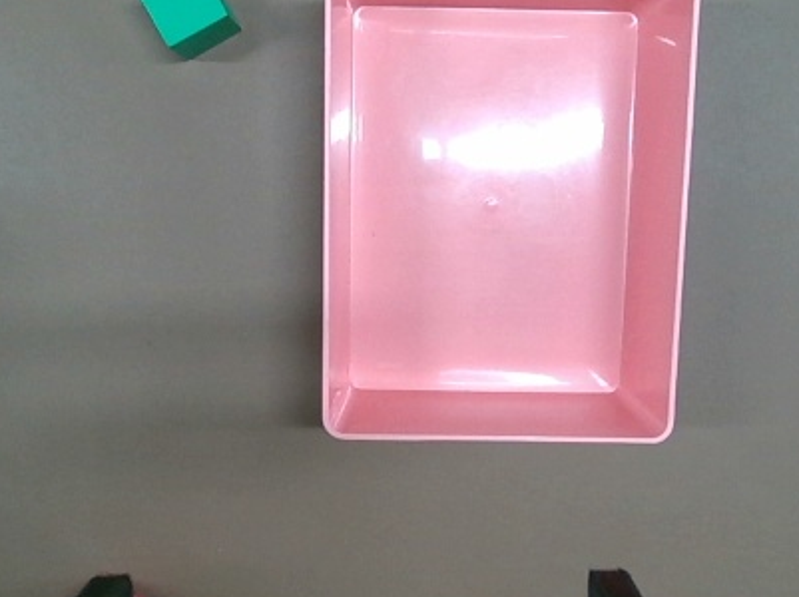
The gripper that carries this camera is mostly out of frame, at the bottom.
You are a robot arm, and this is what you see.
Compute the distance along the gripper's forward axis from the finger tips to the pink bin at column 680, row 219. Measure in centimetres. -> Estimated 37.1 cm.
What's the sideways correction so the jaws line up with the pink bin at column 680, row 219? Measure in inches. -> Roughly 7.7 in right.
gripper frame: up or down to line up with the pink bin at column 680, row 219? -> Go up.
